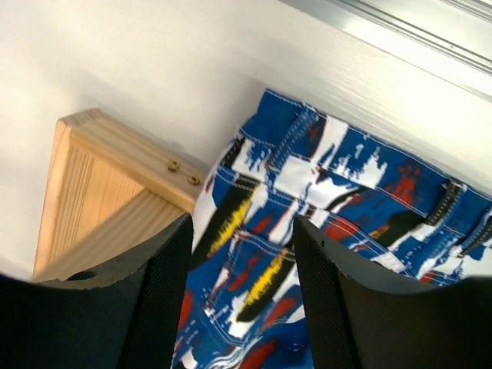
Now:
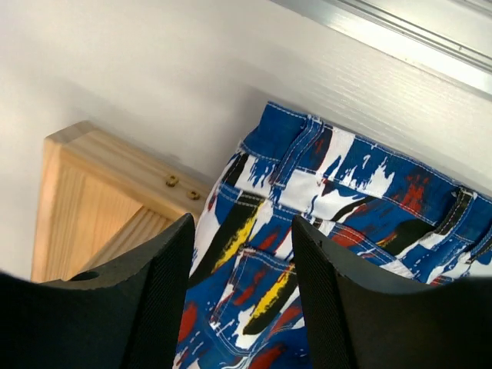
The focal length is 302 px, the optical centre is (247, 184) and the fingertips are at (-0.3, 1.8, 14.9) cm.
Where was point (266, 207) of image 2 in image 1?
[261, 191]
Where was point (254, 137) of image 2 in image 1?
[251, 122]
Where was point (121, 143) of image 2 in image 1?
[128, 130]
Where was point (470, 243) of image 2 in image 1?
[460, 236]
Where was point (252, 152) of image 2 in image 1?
[249, 136]
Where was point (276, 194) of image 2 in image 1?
[271, 178]
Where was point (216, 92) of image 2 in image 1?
[218, 82]
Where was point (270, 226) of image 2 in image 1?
[265, 210]
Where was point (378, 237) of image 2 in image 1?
[371, 228]
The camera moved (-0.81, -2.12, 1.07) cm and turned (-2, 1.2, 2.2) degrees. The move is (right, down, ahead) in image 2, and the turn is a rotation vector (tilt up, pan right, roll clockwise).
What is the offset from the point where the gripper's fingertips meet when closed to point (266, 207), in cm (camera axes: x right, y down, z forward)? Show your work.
Same point in image 1: (261, 191)
Lens distortion: small
Corrected for the turn = (261, 191) rotated by (2, -1.2, -2.2) degrees = (255, 180)
Shift in y = 180 - 207 = -27 px
Pixels from centre = 180 - 184 = -4 px
Depth = (focal length × move down - pixels from centre × move ahead) / shift = (302 × (-2.12) - (-4) × 1.07) / (-27) = (-640.24 - (-4.28)) / (-27) = -635.96 / (-27) = 23.6 cm
Right of the camera = (x - centre x) × depth / focal length = (266 - 247) × 23.6 / 302 = 1.5 cm
Down from the camera = (y - centre y) × depth / focal length = (207 - 184) × 23.6 / 302 = 1.8 cm
Offset = (right, down, depth) - fingertips = (1.5, 1.8, 23.6) - (-0.3, 1.8, 14.9) = (1.8, 0.0, 8.7) cm
Would closing now pinch that exact spot? no
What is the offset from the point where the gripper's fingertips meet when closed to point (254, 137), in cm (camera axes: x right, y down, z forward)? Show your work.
Same point in image 1: (251, 122)
Lens distortion: small
Corrected for the turn = (251, 122) rotated by (2, -1.2, -2.2) degrees = (242, 111)
Shift in y = 111 - 137 = -26 px
Pixels from centre = 111 - 184 = -73 px
Depth = (focal length × move down - pixels from centre × move ahead) / shift = (302 × (-2.12) - (-73) × 1.07) / (-26) = (-640.24 - (-78.11)) / (-26) = -562.13 / (-26) = 21.6 cm
Right of the camera = (x - centre x) × depth / focal length = (254 - 247) × 21.6 / 302 = 0.5 cm
Down from the camera = (y - centre y) × depth / focal length = (137 - 184) × 21.6 / 302 = -3.4 cm
Offset = (right, down, depth) - fingertips = (0.5, -3.4, 21.6) - (-0.3, 1.8, 14.9) = (0.8, -5.2, 6.7) cm
Would closing now pinch that exact spot? no
